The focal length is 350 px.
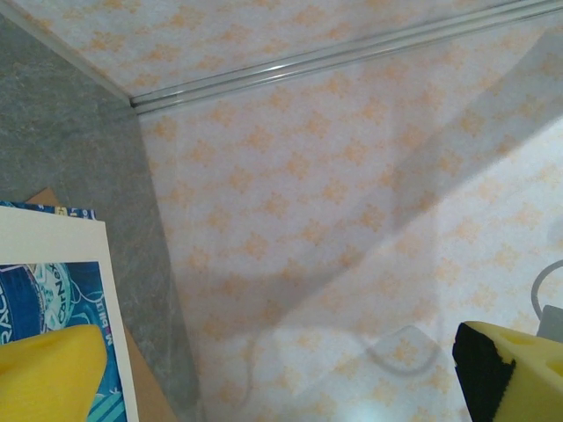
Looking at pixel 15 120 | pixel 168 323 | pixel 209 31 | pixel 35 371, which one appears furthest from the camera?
pixel 168 323

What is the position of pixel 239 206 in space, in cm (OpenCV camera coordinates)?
(-7.7, -1.2, 71.7)

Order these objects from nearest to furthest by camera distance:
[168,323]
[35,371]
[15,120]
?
1. [35,371]
2. [15,120]
3. [168,323]

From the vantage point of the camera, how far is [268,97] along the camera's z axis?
0.718 metres

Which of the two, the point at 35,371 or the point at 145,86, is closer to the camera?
the point at 35,371

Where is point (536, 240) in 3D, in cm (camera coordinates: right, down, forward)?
(52.6, 5.8, 69.6)

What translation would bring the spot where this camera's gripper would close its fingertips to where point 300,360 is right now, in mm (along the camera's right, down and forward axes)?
(46, 268, 611)

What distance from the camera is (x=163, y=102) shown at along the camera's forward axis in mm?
703

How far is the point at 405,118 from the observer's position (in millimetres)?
707

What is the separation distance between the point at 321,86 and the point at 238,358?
58.7 centimetres

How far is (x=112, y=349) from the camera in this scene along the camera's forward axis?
393mm

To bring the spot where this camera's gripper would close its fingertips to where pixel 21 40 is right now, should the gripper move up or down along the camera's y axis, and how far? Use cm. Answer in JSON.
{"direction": "up", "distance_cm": 21.6}

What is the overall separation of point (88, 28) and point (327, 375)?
0.719 meters

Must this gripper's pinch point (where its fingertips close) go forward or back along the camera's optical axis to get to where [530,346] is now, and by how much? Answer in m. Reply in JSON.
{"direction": "back", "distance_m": 0.020}

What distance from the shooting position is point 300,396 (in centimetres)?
70.3

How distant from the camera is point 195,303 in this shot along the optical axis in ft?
2.348

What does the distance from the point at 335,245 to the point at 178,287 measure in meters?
0.337

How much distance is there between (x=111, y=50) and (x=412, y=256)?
2.117 feet

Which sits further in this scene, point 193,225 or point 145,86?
point 193,225

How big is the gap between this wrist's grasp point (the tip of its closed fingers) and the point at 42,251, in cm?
31.4

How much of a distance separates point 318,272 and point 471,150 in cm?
39.8

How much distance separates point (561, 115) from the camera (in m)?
0.702

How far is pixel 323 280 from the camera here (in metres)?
0.706

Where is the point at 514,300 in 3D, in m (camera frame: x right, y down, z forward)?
(0.479, 0.179, 0.693)

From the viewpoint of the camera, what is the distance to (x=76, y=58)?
48.1 centimetres

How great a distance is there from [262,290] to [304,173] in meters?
0.256

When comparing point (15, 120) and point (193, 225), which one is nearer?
point (15, 120)
